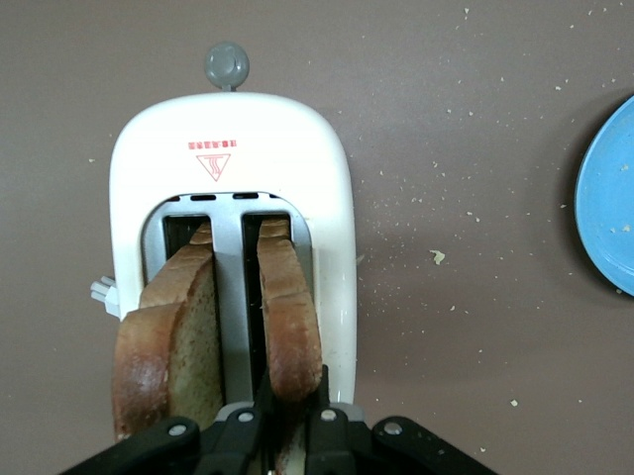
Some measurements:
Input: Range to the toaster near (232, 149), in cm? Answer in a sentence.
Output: It's 18.4 centimetres away.
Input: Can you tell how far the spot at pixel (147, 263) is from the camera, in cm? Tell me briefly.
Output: 19.8 centimetres from the camera.
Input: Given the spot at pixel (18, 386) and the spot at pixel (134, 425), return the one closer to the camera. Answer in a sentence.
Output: It's the spot at pixel (134, 425).
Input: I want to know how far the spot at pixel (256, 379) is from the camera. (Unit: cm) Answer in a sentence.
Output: It's about 21.0 centimetres away.
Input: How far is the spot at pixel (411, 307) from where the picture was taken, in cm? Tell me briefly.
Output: Estimated at 36.2 centimetres.
